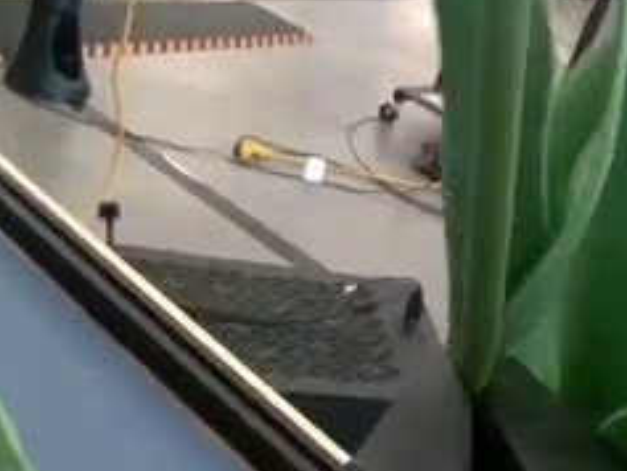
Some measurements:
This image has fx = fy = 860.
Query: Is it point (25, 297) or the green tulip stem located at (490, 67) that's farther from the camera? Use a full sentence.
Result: Of point (25, 297) and the green tulip stem located at (490, 67), the more remote from the camera is point (25, 297).
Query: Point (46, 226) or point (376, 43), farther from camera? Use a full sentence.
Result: In terms of distance to the camera, between point (46, 226) and point (376, 43) the larger belongs to point (376, 43).
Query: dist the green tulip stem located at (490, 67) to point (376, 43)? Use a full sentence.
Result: The real-world distance between the green tulip stem located at (490, 67) and point (376, 43) is approximately 4.250 m.
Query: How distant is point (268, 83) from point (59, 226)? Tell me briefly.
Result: The distance separating point (59, 226) and point (268, 83) is roughly 3.053 m.
